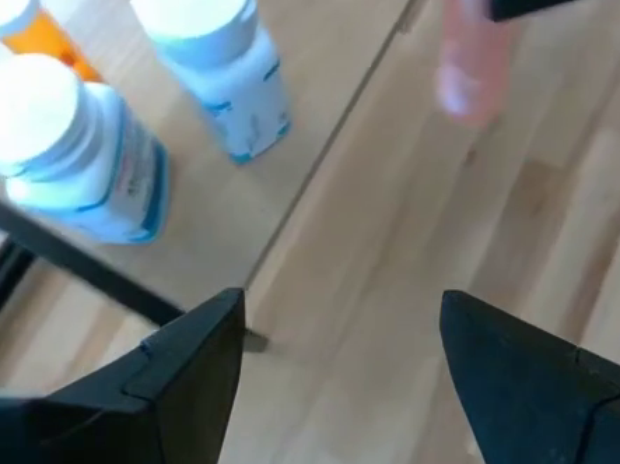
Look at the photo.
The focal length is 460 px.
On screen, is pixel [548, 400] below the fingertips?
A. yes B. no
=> A
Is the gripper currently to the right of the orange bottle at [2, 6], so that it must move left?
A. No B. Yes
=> B
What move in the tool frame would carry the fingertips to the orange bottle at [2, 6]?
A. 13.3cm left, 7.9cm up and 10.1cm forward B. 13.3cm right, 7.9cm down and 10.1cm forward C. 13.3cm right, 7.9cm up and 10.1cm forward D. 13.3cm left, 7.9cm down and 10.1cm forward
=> A
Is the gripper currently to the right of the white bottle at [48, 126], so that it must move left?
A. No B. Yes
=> B
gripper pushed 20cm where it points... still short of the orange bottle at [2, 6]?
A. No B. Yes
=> A
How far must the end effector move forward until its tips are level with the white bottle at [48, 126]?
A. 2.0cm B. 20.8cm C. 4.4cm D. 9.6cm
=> C
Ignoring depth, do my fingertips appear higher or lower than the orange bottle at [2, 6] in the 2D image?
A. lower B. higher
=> A
